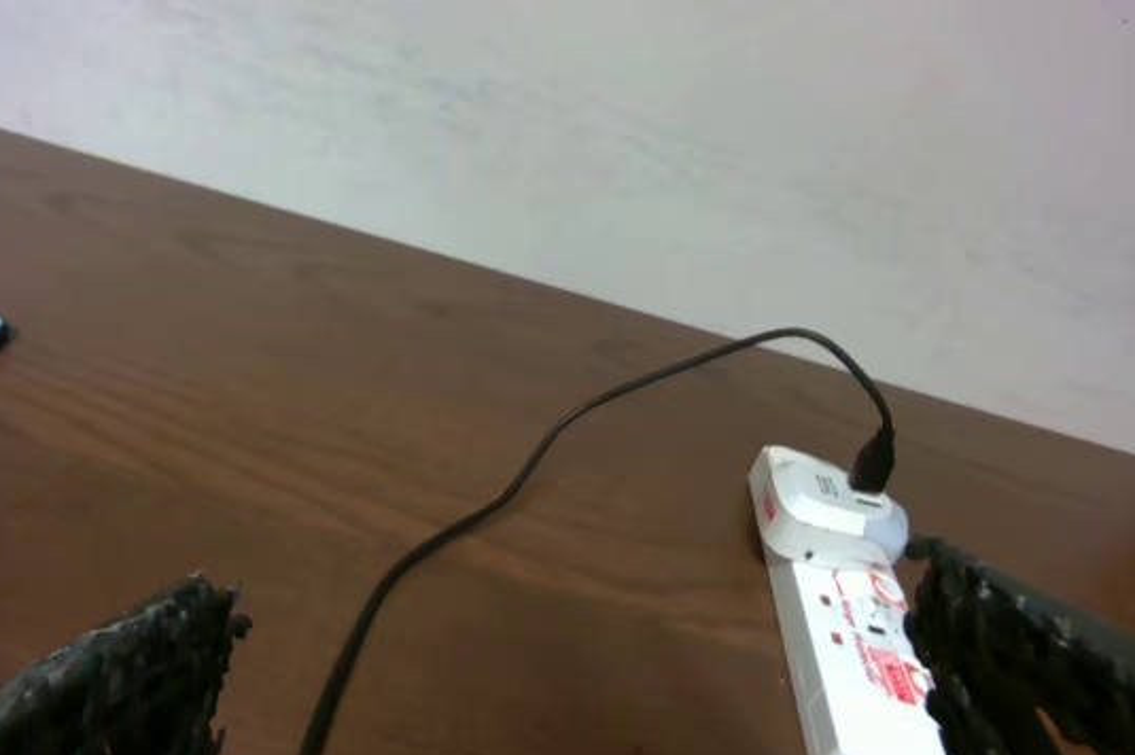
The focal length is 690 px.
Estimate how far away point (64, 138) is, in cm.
61.6
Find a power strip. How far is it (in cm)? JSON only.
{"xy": [862, 679], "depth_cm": 28.7}
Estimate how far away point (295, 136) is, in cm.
58.8
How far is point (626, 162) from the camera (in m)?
0.563
